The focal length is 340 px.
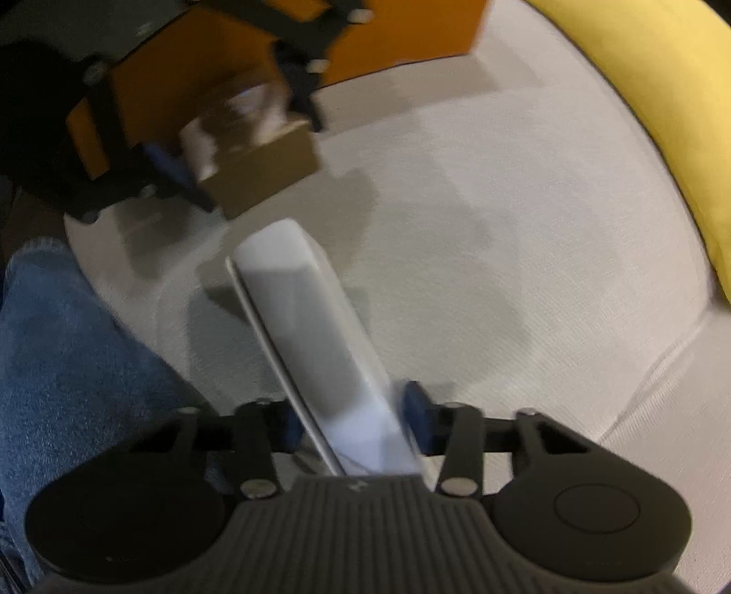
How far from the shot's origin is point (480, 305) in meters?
0.18

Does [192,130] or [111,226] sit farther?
[111,226]

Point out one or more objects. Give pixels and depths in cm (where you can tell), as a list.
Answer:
- white box (315, 338): 12.0 cm
- jeans-clad leg (69, 366): 12.2 cm
- yellow pillow (663, 92)

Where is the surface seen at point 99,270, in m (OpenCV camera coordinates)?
(-0.178, -0.025, 0.185)

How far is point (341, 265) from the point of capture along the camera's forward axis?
0.590 feet

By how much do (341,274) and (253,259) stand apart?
0.214 feet

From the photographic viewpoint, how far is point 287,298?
120 millimetres

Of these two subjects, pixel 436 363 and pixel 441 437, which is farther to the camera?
pixel 436 363

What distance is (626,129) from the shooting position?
21.2cm

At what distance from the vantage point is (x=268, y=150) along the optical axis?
0.15m

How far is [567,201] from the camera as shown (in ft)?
0.63

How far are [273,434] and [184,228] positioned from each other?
0.15 m

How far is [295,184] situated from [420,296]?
94mm

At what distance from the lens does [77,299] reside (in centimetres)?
16.0

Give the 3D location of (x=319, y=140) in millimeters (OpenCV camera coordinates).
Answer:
(-24, -100, 189)

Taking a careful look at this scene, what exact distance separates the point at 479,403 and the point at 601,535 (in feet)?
0.47

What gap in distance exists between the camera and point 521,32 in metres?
0.22
